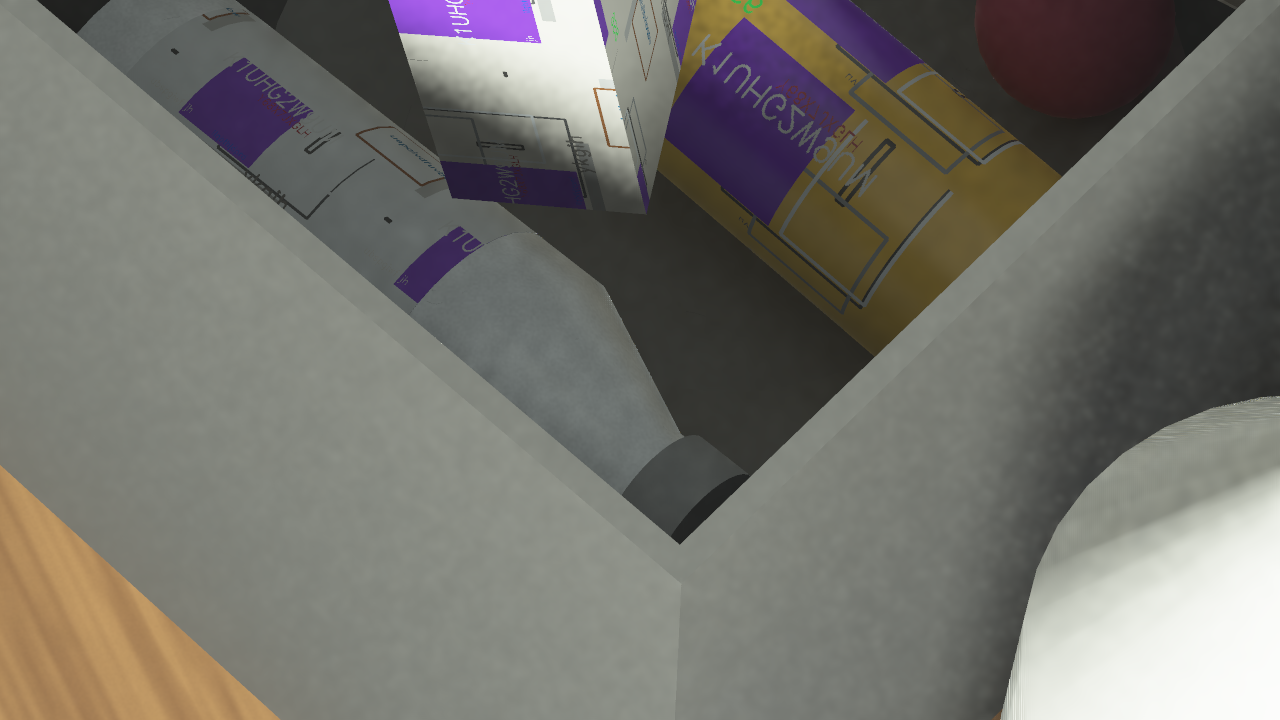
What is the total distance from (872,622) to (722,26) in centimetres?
16.8

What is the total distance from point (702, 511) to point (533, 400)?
1.52 inches

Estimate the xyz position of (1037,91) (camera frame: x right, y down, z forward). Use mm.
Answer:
(84, -57, 810)

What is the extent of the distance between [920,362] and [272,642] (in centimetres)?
21.0

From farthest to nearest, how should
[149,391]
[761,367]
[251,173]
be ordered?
[761,367] → [251,173] → [149,391]

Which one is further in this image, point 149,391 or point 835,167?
point 835,167

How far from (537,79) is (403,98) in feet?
0.580

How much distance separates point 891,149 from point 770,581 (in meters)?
0.197

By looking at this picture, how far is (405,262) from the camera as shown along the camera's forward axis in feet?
2.431

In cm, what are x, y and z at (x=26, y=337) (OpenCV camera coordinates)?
(-11.6, -0.4, 72.4)

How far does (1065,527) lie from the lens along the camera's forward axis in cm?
54.3

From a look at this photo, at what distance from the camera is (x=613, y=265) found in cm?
82.5

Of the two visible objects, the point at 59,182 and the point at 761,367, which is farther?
the point at 761,367

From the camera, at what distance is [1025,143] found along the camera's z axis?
0.838m

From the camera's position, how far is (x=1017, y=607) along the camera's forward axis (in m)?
0.735

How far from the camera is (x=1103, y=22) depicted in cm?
80.0

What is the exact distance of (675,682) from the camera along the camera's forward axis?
0.586 meters

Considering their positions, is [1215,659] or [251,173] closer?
[1215,659]

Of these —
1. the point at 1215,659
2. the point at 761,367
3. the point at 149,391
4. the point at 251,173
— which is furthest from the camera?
the point at 761,367

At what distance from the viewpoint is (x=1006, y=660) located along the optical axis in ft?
2.486

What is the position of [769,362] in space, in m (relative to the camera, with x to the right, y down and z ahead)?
(0.028, 0.001, 0.814)

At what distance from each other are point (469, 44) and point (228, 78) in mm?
118

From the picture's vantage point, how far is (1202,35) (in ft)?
2.822
